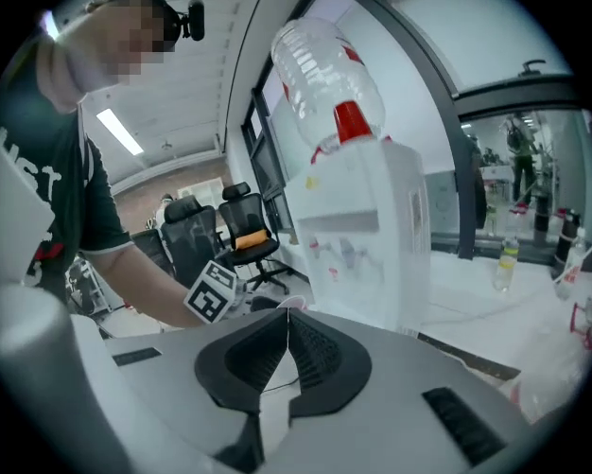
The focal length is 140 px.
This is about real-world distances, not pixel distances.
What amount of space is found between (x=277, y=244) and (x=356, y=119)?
3.791 feet

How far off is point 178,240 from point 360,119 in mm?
1378

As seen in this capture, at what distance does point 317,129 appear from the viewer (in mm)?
282

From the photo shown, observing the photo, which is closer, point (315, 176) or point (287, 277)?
point (315, 176)

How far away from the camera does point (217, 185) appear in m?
2.89

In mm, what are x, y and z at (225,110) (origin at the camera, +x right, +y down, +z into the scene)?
(-1154, -2105, 1754)

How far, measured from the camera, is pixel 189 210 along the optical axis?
1024 mm

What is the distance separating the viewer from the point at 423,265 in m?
0.30

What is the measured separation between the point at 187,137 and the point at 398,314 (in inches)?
150.16

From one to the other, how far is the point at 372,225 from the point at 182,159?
3727 mm

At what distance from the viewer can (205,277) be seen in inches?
7.43

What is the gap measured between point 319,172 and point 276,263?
5.922ft

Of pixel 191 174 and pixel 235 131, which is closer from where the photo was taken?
pixel 235 131

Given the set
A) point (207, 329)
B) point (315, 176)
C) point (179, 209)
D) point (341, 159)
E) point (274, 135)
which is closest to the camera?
point (207, 329)

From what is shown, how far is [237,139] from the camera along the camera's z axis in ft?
7.43

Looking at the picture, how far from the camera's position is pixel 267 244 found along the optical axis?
4.505 feet

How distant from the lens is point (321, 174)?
260mm

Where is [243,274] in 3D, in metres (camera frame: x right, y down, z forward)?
(-0.733, 0.531, 1.896)

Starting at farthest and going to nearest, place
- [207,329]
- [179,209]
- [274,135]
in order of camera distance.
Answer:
[274,135] > [179,209] > [207,329]

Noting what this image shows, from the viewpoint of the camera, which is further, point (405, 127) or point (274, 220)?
point (274, 220)

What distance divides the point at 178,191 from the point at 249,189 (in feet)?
7.24

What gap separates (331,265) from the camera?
0.39 metres

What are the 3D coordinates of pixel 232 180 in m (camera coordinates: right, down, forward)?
(-1.556, -1.391, 3.184)
